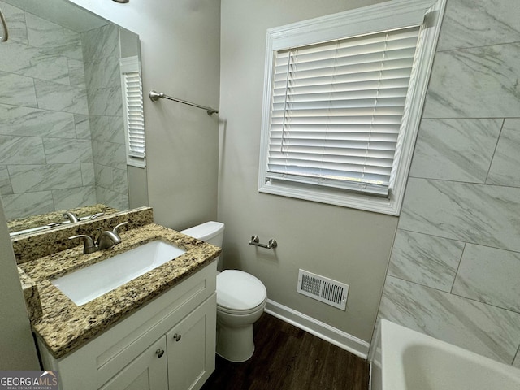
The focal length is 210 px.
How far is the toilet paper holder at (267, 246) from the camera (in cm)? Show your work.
Edge pixels: (248, 240), (277, 246)
True size ≈ 23.9 cm
Size in the image = √((277 - 248)² + (246 - 240)²) = 30 px
Depth = focal length × true size / size in the image = 210 × 23.9 / 30 = 167.3 cm
